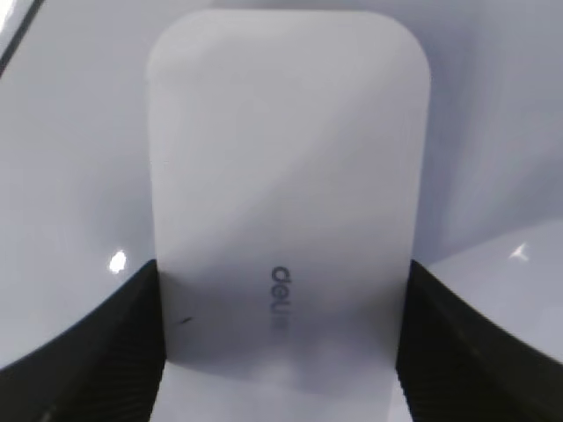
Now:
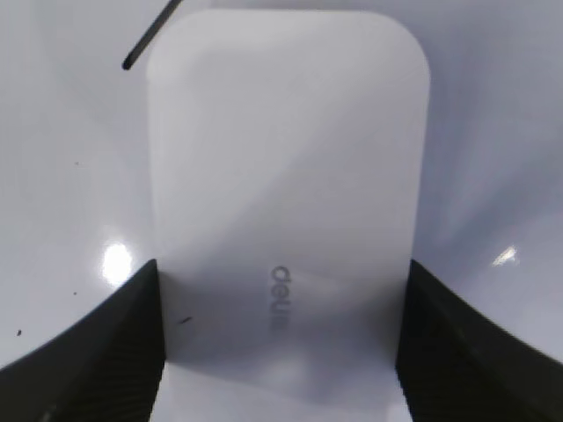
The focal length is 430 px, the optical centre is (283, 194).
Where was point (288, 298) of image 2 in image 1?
moved
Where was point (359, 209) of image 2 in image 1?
[193, 219]
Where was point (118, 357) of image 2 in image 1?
on the gripper
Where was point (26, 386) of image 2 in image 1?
on the gripper
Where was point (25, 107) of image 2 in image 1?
out of view
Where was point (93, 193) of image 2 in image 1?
out of view
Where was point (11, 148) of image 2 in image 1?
out of view
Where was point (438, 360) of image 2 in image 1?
on the gripper
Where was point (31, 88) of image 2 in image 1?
out of view
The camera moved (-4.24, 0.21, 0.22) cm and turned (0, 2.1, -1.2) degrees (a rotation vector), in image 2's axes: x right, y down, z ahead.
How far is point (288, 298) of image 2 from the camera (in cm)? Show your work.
Same point in image 1: it moved, so can't triangulate
Depth by eye ≈ 10.4 cm
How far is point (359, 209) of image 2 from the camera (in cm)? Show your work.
Same point in image 1: (193, 219)
Lens distortion: small
Corrected for the turn = (193, 219) rotated by (0, -2.1, 1.2) degrees = (176, 217)
Disparity in x = 176 - 359 = -183 px
Pixels from centre = 176 - 283 = -107 px
Depth = (focal length * move right - pixels from centre * move ahead) / disparity = (430 * (-4.24) - (-107) * 0.22) / (-183) = (-1823.2 - (-23.54)) / (-183) = -1799.66 / (-183) = 9.8 cm
